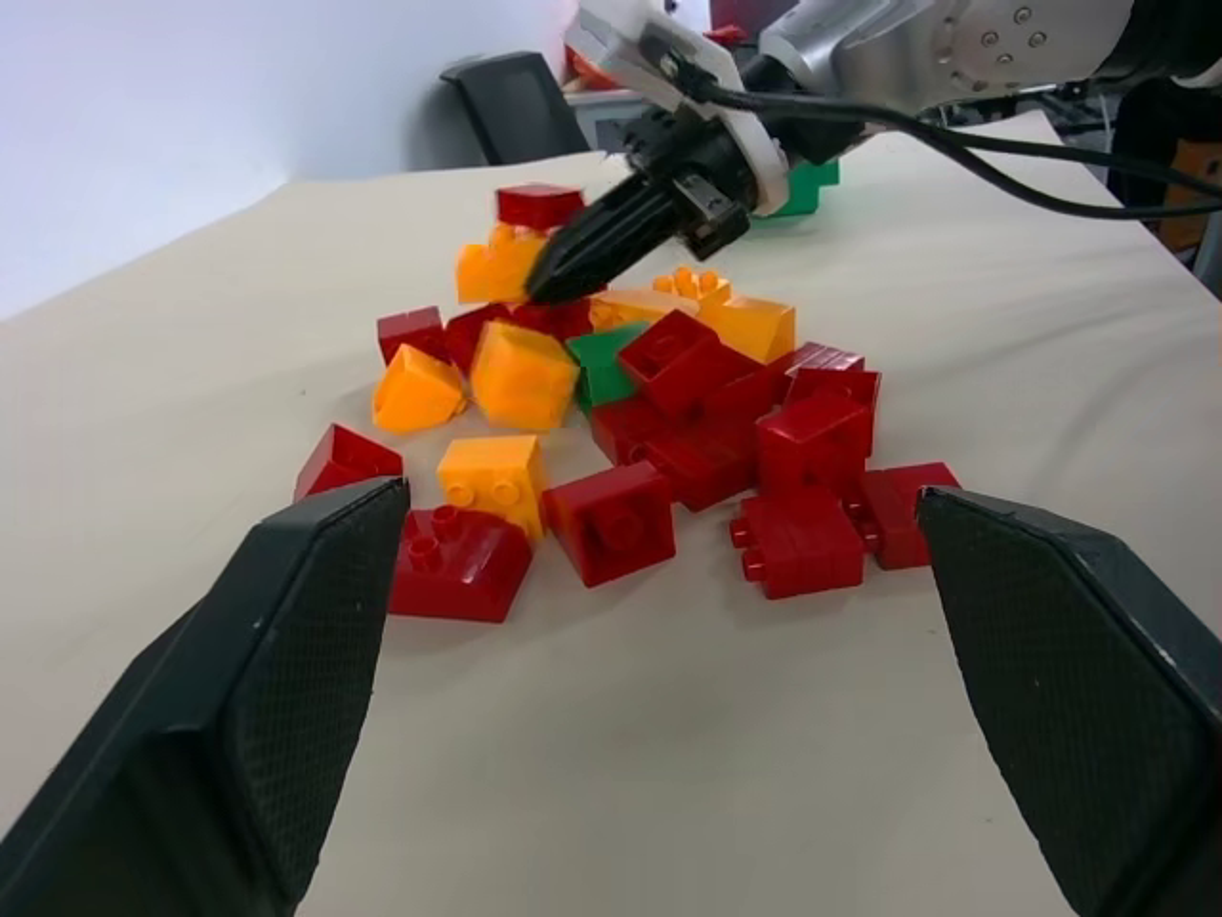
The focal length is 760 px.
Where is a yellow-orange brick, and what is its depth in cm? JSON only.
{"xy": [524, 377], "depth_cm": 30.0}
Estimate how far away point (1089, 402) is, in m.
0.280
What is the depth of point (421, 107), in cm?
98.4
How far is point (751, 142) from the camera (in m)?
0.278
